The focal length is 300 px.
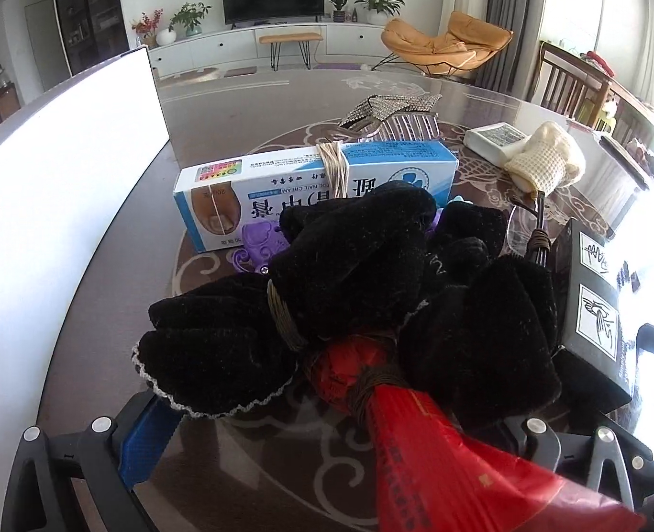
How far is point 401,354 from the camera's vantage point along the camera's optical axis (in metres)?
0.095

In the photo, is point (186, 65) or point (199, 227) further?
point (186, 65)

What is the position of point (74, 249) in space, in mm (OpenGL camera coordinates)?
(-155, 12, -132)

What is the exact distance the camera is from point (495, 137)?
0.231 metres

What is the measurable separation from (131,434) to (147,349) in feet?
0.088

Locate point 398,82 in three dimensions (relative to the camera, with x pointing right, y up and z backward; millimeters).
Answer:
(106, 267, -361)

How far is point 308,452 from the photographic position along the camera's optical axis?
0.095m

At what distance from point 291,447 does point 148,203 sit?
0.184 meters

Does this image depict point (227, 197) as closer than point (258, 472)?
No

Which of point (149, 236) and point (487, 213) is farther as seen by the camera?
point (149, 236)

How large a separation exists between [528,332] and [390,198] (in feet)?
0.202

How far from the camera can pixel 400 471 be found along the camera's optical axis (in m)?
0.058

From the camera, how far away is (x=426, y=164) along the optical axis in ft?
0.449

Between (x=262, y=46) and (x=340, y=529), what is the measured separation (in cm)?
285.2

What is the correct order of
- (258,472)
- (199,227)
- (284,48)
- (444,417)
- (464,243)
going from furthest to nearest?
(284,48) → (199,227) → (464,243) → (258,472) → (444,417)

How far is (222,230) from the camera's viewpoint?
14.2 cm

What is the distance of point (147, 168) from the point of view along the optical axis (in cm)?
21.2

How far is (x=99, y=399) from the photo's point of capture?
0.098 m

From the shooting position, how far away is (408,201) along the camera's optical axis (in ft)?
0.320

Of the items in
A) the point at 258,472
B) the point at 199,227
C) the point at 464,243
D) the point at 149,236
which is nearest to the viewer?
the point at 258,472

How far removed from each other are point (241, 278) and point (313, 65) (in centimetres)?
266.0

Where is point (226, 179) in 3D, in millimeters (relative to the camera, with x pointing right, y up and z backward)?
(-45, 39, -124)

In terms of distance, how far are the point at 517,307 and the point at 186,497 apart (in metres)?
0.133
